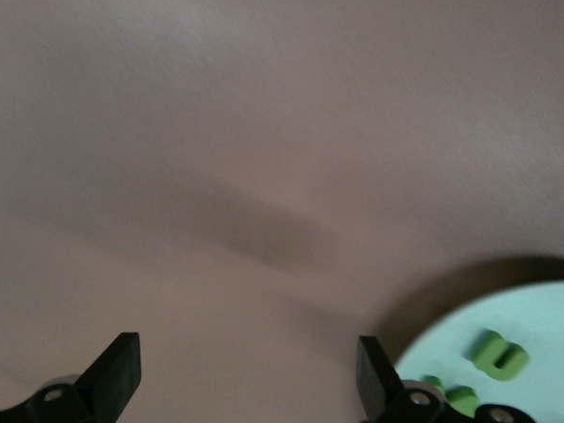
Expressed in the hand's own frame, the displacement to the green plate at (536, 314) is six inches to the right, zero inches up and two inches forward.
